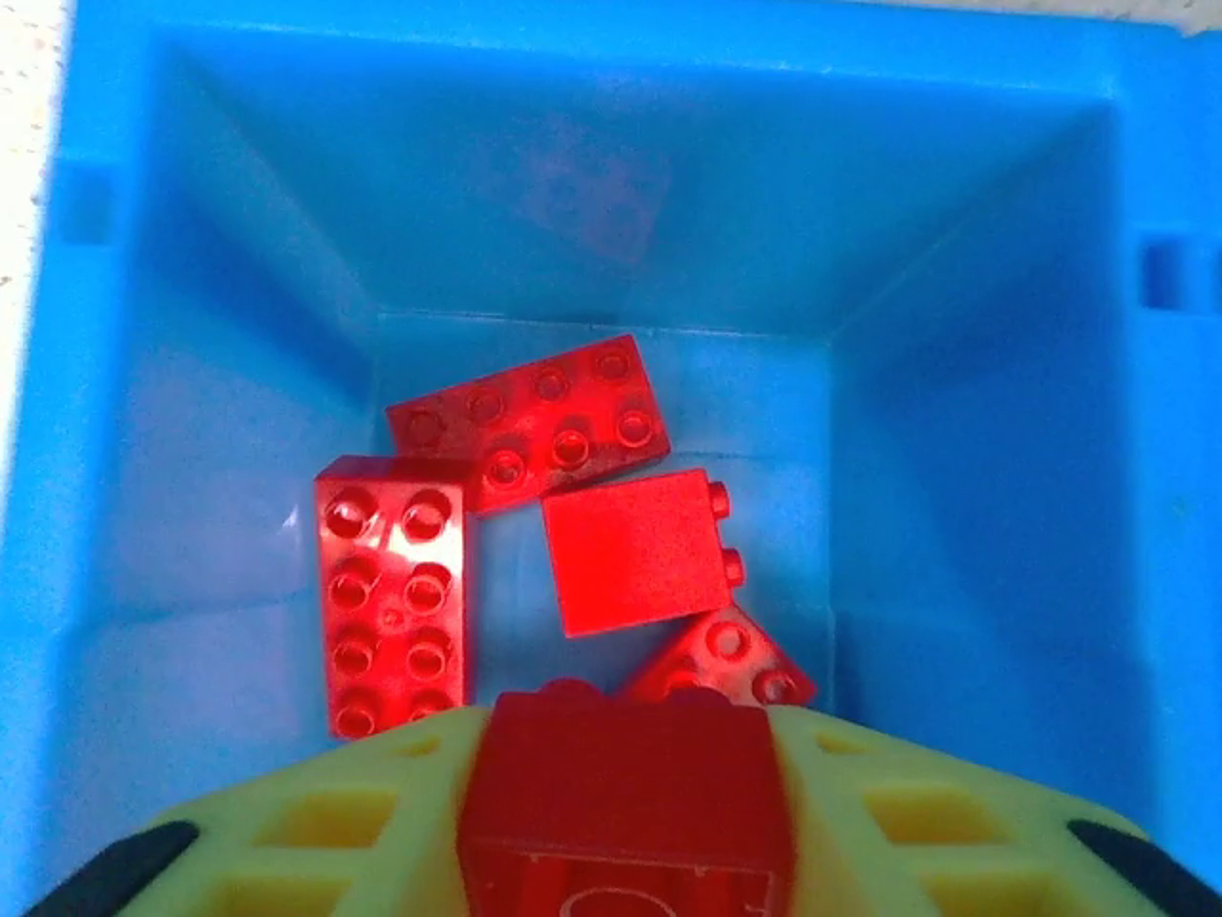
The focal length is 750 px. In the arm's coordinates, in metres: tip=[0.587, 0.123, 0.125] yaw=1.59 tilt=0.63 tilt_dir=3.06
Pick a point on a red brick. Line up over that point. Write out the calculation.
Red brick: pixel (623, 784)
Where the gripper would land: (624, 743)
Offset right in the image ≈ -0.002 m
Offset up in the image ≈ -0.001 m
Image right, in the arm's axes = (cos(yaw), sin(yaw)) = (cos(1.59), sin(1.59)) = (-0.019, 1.000)
Image up, in the arm's axes = (-sin(yaw), cos(yaw)) = (-1.000, -0.019)
Move = offset right × image right + offset up × image up = -0.002 × (-0.019, 1.000) + (-0.001) × (-1.000, -0.019) = (0.001, -0.002) m
New position = tip + move = (0.587, 0.123) + (0.001, -0.002) = (0.588, 0.121) m
Distance to move = √(0.001² + (-0.002)²) = 0.002 m
Lined up before the move (within 0.02 m)? 0.002 < 0.02, so yes
